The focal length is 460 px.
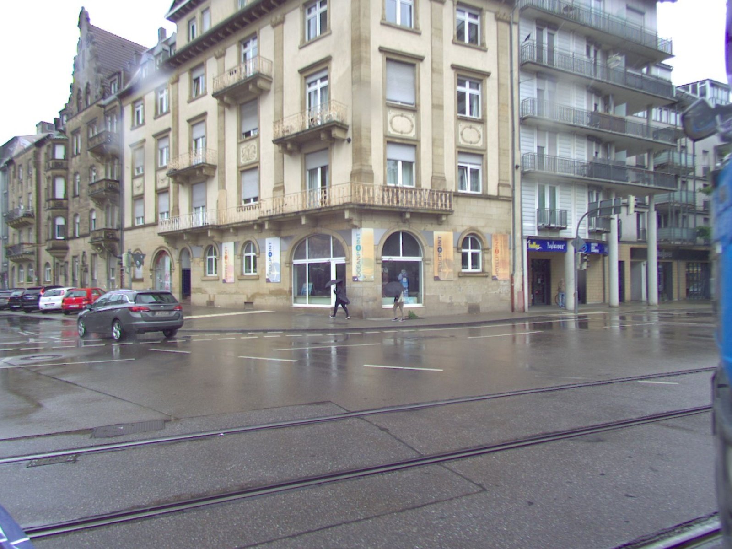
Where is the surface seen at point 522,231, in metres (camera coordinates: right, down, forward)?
(7.93, -2.14, 23.63)

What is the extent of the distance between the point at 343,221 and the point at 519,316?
33.4 feet

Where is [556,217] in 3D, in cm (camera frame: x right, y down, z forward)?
(996, -291, 2439)

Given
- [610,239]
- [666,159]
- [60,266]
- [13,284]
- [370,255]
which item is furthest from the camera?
[13,284]

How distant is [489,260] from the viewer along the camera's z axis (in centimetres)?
2257

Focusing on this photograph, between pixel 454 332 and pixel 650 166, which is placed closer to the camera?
pixel 454 332

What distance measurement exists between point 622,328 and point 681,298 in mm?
13201

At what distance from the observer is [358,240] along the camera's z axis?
63.9 feet

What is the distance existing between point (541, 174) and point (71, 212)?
39.1m

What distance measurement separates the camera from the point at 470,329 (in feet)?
71.7

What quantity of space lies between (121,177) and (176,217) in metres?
10.3

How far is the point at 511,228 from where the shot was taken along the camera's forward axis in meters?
23.2

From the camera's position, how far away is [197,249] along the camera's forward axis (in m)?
27.1

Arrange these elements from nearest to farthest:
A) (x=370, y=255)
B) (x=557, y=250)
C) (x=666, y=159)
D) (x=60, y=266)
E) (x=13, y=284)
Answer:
(x=370, y=255) < (x=557, y=250) < (x=666, y=159) < (x=60, y=266) < (x=13, y=284)

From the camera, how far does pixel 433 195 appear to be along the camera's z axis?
20.6m

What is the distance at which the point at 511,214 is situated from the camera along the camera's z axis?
76.1ft

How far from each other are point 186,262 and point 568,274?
23.1 meters

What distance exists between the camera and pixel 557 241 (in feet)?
83.7

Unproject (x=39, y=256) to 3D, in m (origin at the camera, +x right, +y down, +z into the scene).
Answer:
(-33.27, -1.76, 44.98)

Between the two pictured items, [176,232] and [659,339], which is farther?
[659,339]

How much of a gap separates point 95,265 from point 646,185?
40495 mm

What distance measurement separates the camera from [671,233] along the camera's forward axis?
34561 millimetres

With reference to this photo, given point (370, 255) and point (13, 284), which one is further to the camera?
point (13, 284)
